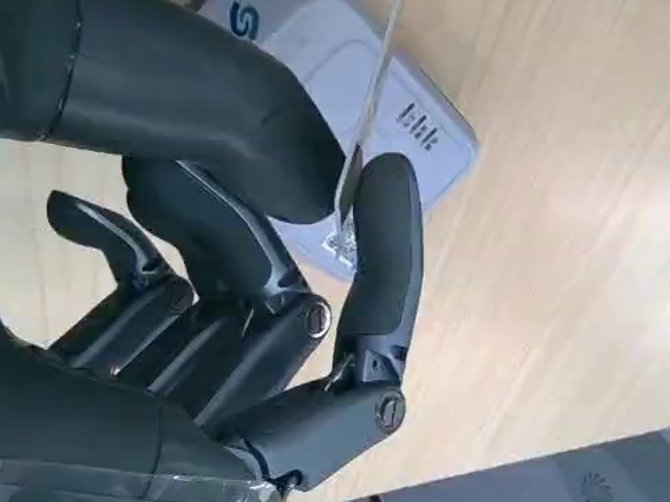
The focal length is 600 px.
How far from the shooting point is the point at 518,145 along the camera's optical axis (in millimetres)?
291

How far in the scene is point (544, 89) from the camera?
27.8 centimetres

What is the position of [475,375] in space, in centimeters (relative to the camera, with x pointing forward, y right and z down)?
(39.1, 9.3, 8.3)

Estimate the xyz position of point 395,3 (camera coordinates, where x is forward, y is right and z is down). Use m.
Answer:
(0.226, 0.023, -0.092)

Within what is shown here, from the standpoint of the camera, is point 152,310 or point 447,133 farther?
point 447,133

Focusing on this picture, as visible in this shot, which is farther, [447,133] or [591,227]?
[591,227]

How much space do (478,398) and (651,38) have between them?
24.7 cm

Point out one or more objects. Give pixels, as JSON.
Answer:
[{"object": "sensor", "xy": [356, 85]}]

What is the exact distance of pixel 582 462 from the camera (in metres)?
1.386

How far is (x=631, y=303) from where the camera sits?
425 millimetres

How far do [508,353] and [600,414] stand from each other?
18.6cm

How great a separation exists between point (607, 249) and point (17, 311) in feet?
1.075

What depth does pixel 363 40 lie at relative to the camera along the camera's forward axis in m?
0.203

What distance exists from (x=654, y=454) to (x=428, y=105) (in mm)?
1381

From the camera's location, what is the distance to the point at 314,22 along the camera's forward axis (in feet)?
0.636

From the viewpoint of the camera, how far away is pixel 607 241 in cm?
36.8

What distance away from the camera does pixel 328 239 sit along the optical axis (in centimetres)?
24.1

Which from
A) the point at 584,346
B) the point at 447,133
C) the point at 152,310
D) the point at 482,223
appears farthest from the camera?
the point at 584,346
